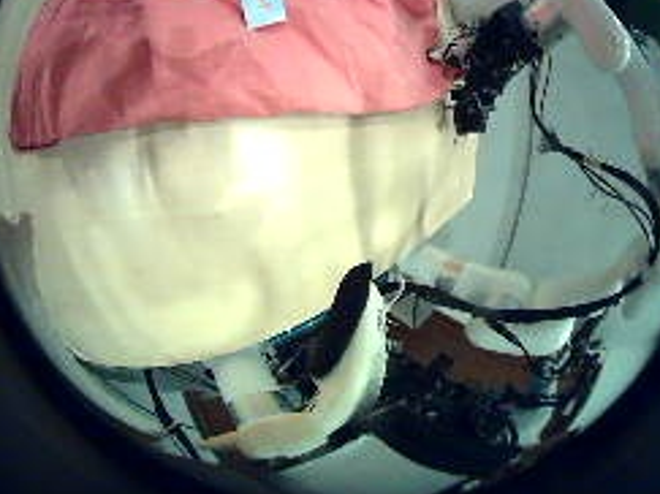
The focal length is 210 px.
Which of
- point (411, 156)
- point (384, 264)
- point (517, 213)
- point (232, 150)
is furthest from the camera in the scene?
point (517, 213)

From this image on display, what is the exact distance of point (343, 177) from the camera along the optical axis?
0.894ft

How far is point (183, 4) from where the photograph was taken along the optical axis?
0.060 metres

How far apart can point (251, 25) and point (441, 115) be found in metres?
0.415

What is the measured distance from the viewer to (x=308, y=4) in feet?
0.345

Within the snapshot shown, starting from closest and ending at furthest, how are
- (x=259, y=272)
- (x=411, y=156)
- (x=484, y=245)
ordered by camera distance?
1. (x=259, y=272)
2. (x=411, y=156)
3. (x=484, y=245)

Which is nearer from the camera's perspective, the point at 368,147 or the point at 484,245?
the point at 368,147

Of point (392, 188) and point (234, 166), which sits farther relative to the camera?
point (392, 188)

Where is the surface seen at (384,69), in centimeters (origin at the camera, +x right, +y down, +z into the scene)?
(7.4, -22.9, 19.6)

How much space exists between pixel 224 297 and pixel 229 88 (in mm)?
244

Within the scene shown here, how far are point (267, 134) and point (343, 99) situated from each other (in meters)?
0.097

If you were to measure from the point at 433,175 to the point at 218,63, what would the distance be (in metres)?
0.449

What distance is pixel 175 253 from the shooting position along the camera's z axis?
0.206 meters

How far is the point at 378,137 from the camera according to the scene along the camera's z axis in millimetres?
272

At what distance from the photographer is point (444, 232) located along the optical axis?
1364mm

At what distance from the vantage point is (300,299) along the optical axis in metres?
0.346

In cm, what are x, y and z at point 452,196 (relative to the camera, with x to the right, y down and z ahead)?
(34.4, -11.3, 52.4)

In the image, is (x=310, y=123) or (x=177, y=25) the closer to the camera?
(x=177, y=25)

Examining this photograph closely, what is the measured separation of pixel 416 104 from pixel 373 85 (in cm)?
10.1

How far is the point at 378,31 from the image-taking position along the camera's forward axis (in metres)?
0.160

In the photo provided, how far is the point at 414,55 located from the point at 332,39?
0.578 feet

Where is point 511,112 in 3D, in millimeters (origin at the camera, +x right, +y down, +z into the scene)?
(891, -515, 612)

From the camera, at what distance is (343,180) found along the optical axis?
275mm
